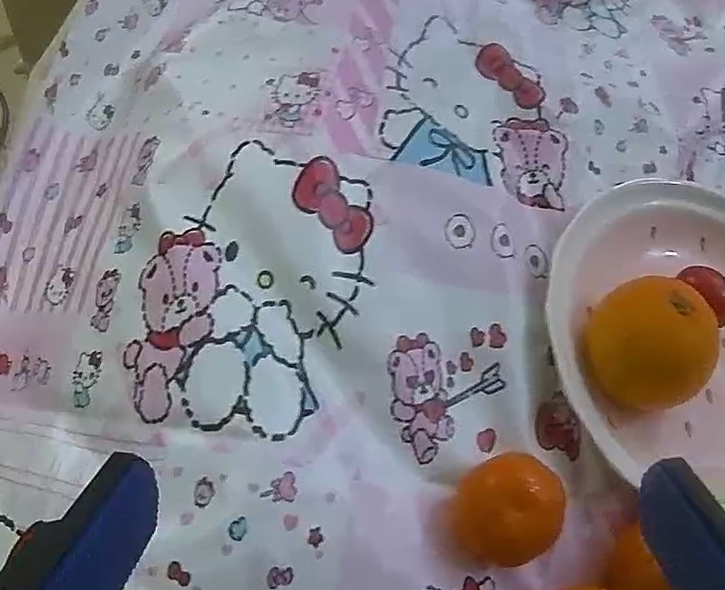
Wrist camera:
the bed at x=297, y=159 camera distance - 272 millimetres
camera depth of pixel x=652, y=212 - 303 millimetres
pixel x=311, y=99 to pixel x=645, y=292 depth separation - 49 millimetres
pixel x=197, y=165–the bed at x=297, y=159 distance - 47 millimetres
camera-to-pixel x=691, y=542 distance - 82 millimetres
camera range to pixel x=719, y=294 - 269 millimetres
more distant: pixel x=81, y=458 or pixel x=197, y=165 - pixel x=197, y=165
